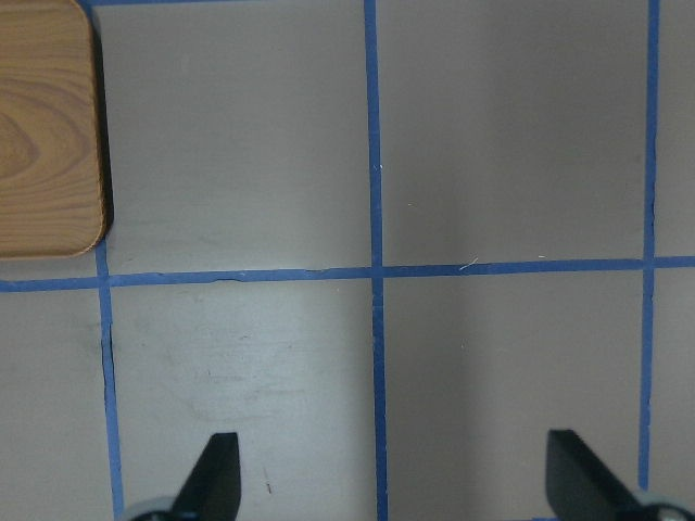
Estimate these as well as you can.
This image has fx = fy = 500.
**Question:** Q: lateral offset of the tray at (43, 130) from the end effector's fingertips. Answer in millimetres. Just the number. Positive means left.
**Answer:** +275

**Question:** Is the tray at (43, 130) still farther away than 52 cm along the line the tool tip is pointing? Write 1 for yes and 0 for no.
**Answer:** 0

